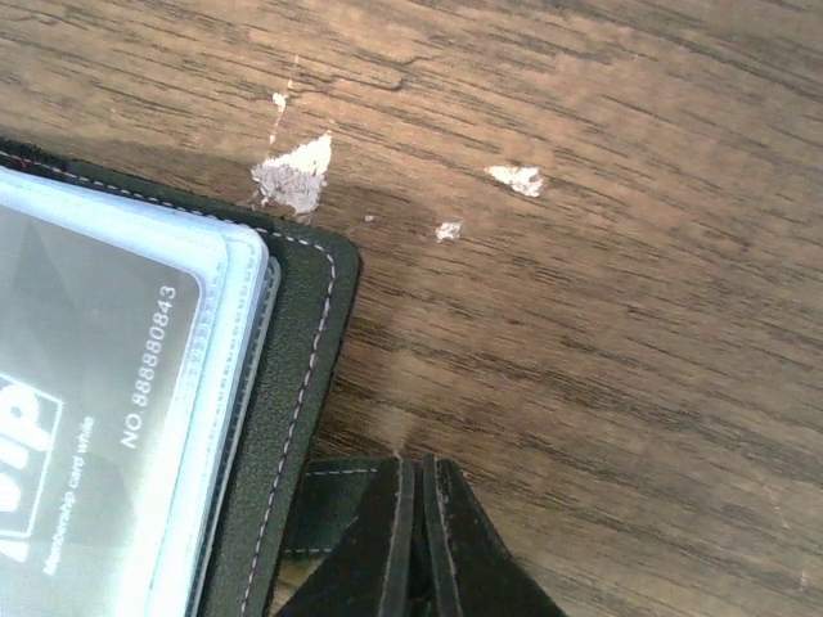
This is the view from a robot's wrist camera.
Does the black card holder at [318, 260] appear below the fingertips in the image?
No.

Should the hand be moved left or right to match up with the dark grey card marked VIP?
Left.

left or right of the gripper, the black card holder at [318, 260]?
Left.

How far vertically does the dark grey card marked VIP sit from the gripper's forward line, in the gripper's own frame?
36 mm up.

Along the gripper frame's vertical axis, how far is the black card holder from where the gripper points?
45 mm up.

